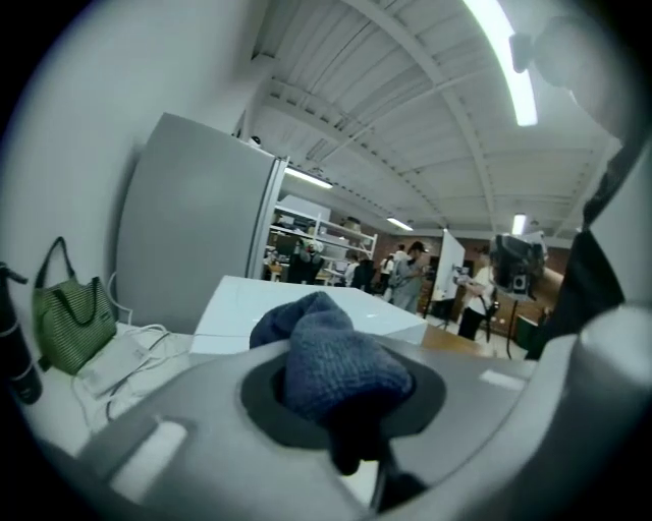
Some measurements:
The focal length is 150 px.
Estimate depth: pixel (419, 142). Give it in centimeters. Around 163 cm
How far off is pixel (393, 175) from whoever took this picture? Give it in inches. Around 98 in
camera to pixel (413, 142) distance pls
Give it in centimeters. Around 167 cm
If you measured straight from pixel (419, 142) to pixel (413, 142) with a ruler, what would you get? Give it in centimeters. Around 8 cm
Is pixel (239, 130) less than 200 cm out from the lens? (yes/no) Yes
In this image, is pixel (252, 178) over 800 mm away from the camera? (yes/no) No
